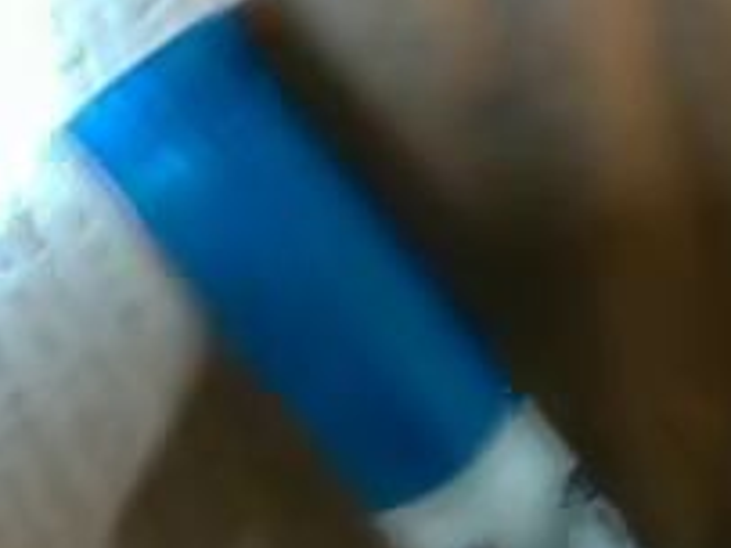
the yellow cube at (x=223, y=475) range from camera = yellow cube not visible
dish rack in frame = 0
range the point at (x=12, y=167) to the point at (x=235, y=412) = 0.028 meters
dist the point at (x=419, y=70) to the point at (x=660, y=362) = 0.034 meters
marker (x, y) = (x=441, y=517)
